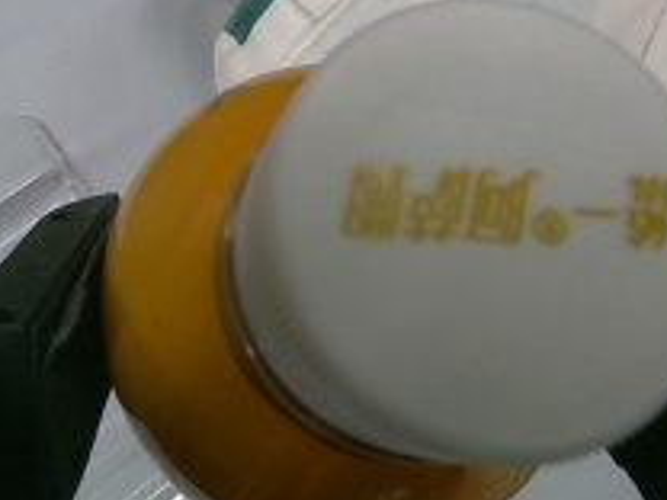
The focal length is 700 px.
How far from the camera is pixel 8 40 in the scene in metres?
0.32

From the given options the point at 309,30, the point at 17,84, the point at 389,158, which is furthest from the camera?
the point at 17,84

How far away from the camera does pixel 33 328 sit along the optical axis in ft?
0.22

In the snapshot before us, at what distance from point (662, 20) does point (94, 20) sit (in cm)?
28.3

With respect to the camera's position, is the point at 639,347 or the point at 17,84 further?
the point at 17,84

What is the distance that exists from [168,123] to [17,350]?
0.28 metres

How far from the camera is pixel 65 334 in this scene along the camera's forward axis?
0.237 feet

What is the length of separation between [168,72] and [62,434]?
0.935ft

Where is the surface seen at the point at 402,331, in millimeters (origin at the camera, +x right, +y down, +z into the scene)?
(5, 5, 49)

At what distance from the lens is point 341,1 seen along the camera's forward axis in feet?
0.87

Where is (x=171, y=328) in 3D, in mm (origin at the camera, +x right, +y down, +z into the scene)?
(-17, 8, 73)

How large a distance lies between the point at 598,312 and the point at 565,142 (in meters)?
0.01

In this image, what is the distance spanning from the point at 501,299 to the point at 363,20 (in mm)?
236

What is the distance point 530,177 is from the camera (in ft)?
0.16

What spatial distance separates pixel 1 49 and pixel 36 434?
11.82 inches

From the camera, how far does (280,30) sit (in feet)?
0.86

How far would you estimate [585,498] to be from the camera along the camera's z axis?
1.170ft

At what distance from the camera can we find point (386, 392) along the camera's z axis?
0.05 m

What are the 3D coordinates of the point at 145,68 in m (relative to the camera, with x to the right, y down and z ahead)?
(-0.092, -0.089, 0.329)

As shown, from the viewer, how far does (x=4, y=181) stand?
30.6 cm

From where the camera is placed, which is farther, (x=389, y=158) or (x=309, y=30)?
(x=309, y=30)

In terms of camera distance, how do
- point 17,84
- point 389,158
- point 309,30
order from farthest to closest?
point 17,84 → point 309,30 → point 389,158

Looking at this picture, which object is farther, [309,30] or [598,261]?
[309,30]
